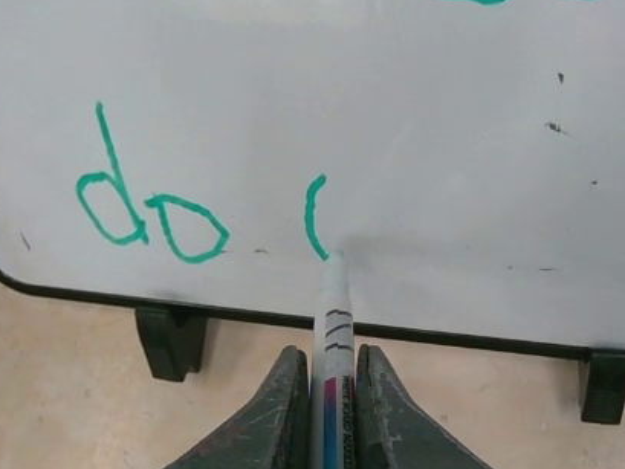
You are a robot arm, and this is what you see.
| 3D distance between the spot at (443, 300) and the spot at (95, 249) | 0.126m. |
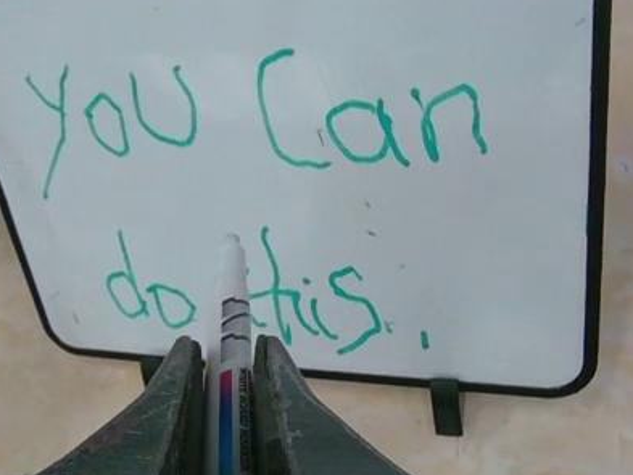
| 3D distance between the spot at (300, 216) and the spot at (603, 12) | 0.143m. |
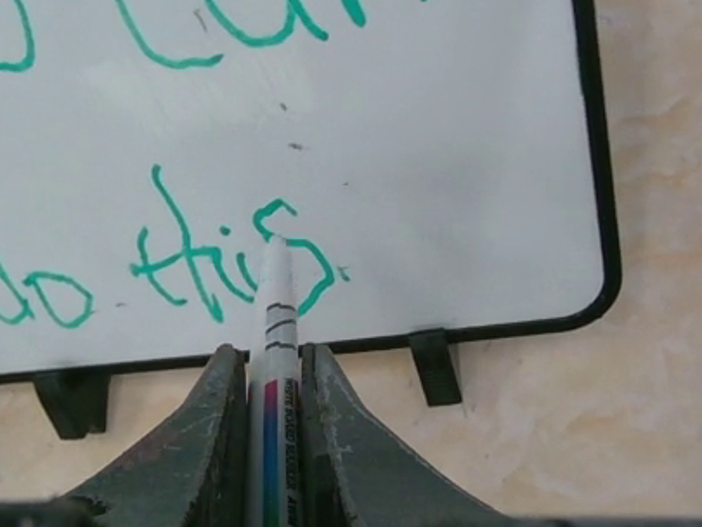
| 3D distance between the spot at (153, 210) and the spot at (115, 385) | 0.106m. |
